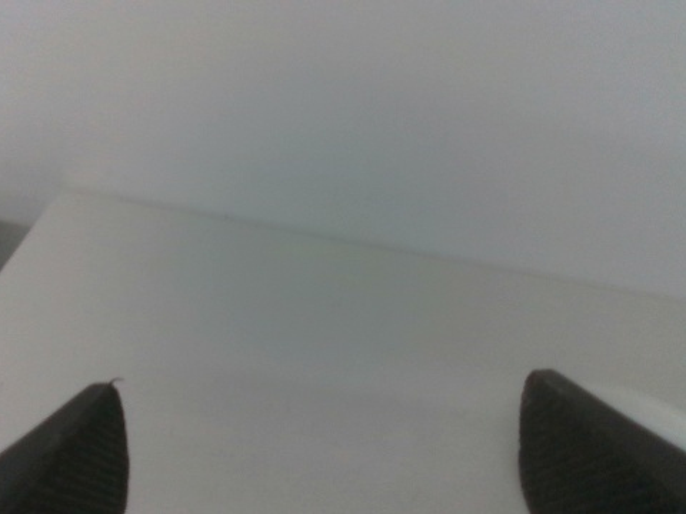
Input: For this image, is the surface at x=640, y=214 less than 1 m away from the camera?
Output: yes
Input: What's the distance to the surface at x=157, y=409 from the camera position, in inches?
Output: 17.4 in
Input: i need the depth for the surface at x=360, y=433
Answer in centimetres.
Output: 46.5 cm
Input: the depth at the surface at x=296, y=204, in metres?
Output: 0.674 m
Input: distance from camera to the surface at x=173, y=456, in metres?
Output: 0.413 m
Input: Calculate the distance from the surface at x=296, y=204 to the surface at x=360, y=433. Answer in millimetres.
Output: 283 mm
